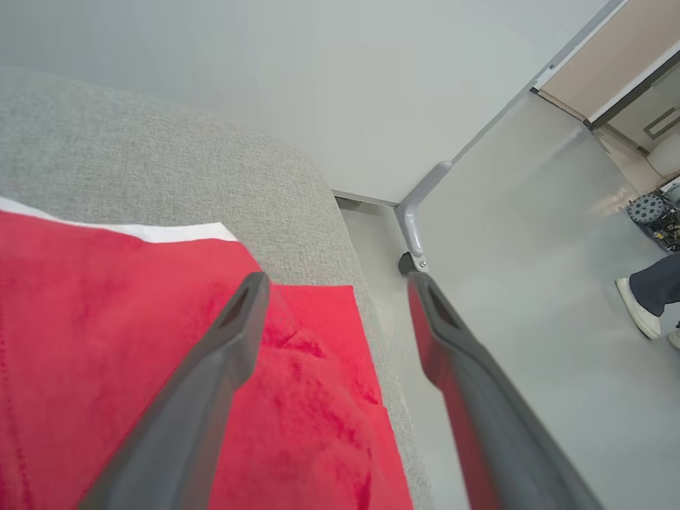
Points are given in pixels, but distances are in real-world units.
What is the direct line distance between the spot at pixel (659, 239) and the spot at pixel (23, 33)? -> Around 311.8 cm.
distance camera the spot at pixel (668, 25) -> Close to 232.5 cm.
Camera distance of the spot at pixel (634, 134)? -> About 303.8 cm.
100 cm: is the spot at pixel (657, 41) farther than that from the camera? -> Yes.
